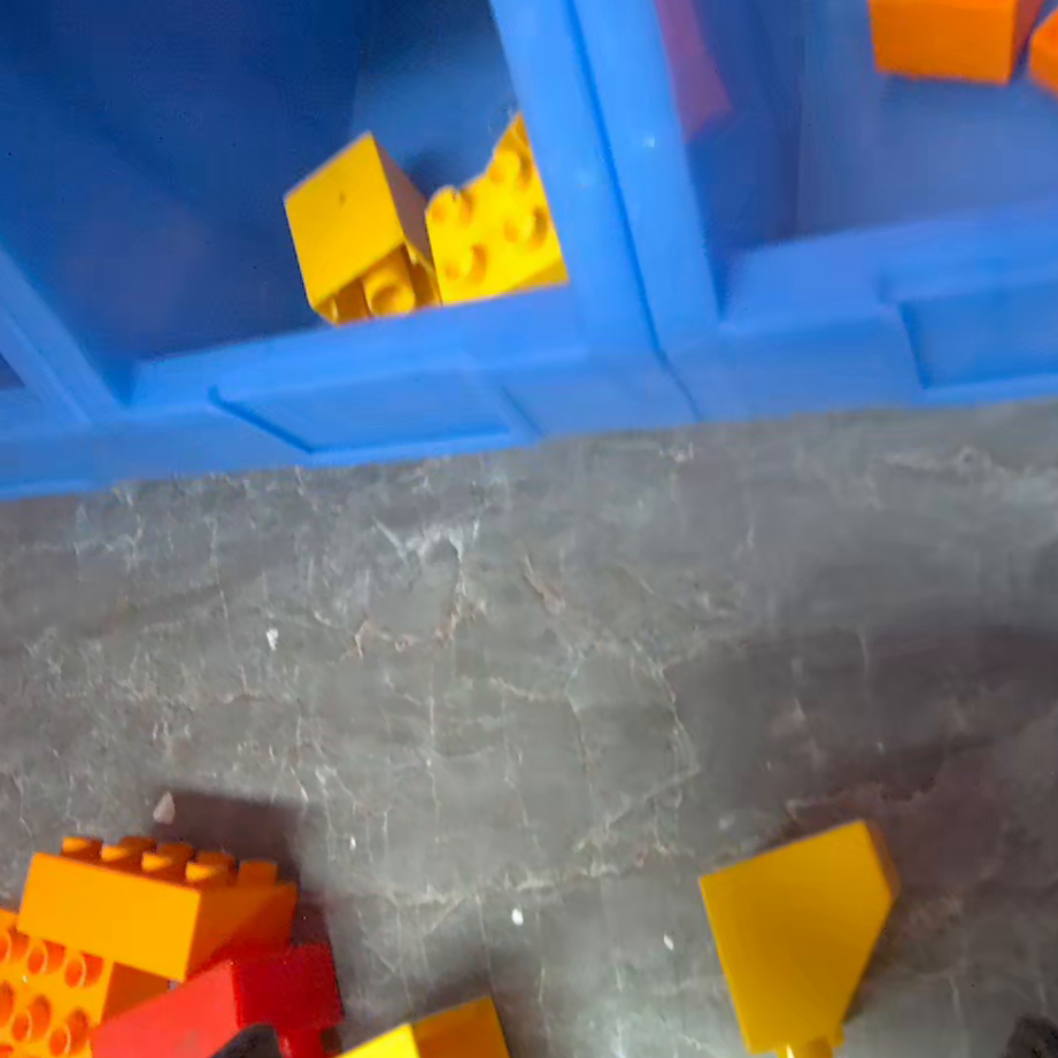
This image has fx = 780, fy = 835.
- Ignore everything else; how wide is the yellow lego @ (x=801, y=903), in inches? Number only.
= 1.1
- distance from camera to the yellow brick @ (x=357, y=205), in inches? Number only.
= 8.2
